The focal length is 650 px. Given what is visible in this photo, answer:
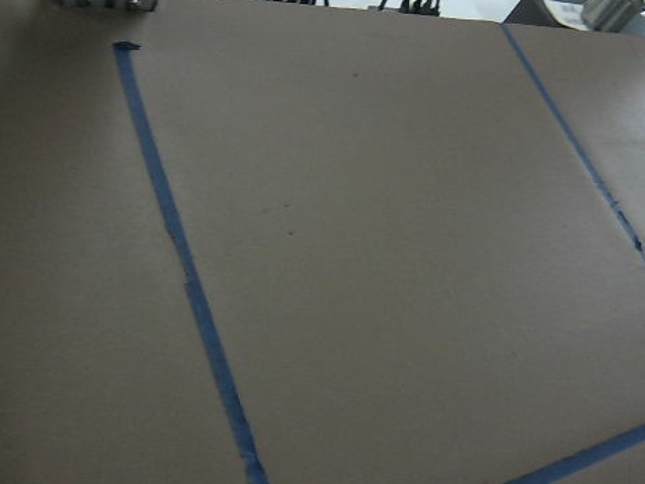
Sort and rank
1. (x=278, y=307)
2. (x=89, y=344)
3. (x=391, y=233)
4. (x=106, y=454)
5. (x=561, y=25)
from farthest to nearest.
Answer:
1. (x=561, y=25)
2. (x=391, y=233)
3. (x=278, y=307)
4. (x=89, y=344)
5. (x=106, y=454)

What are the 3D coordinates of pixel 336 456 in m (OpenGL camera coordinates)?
(0.007, -0.115, -0.346)

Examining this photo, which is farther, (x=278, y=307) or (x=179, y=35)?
(x=179, y=35)

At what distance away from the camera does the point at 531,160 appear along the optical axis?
560mm

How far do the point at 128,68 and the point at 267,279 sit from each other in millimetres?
172

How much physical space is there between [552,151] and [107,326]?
42.0 cm

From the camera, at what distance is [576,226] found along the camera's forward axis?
0.537m

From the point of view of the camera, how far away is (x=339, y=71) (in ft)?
1.687

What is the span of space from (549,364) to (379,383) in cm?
13.9

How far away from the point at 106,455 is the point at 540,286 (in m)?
0.327

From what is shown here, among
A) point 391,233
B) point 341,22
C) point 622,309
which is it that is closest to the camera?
point 391,233

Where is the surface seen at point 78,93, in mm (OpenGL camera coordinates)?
(-151, 92, -398)

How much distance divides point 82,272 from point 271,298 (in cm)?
10.6

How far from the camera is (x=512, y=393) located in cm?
41.9

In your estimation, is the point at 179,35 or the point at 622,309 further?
the point at 622,309

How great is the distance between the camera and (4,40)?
15.58 inches

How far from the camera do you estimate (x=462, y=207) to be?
0.491 metres

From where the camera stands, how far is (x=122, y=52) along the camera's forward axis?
43.0 cm

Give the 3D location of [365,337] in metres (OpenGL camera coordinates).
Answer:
(0.026, -0.058, -0.394)

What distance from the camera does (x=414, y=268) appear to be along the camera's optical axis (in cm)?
43.9

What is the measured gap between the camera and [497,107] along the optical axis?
1.902 feet

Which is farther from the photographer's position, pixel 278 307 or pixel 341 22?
pixel 341 22

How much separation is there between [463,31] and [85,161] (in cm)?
40.2
